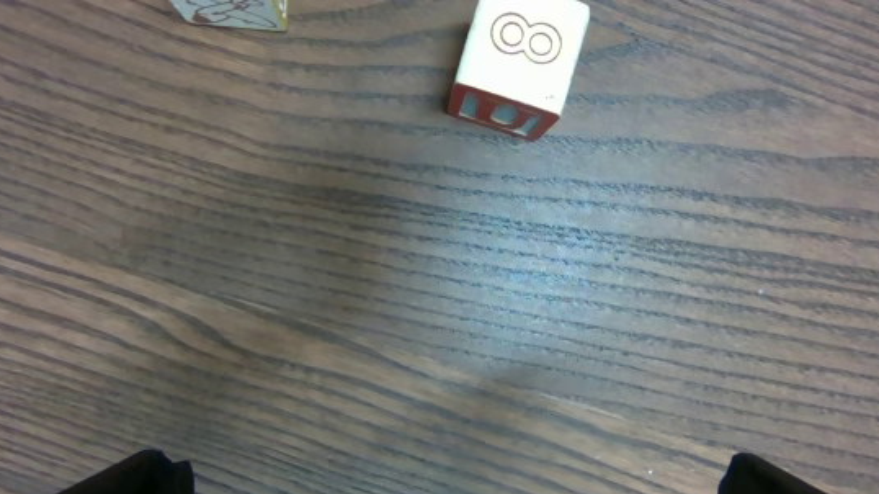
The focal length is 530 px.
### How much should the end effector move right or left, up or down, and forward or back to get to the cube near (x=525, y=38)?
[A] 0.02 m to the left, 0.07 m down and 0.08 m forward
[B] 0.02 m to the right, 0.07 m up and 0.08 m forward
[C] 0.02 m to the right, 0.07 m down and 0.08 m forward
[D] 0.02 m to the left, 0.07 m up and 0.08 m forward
[B]

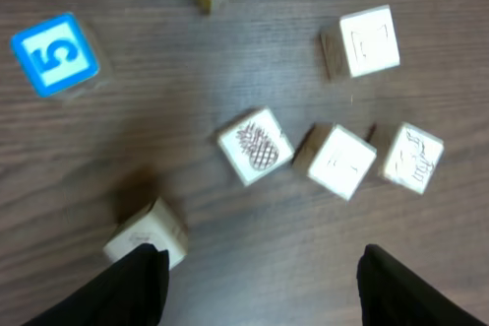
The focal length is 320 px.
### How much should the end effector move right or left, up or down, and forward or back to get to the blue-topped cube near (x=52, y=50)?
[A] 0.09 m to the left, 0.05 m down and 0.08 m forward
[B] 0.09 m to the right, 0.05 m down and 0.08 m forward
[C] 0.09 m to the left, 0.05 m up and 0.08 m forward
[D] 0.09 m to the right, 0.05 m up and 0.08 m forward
[C]

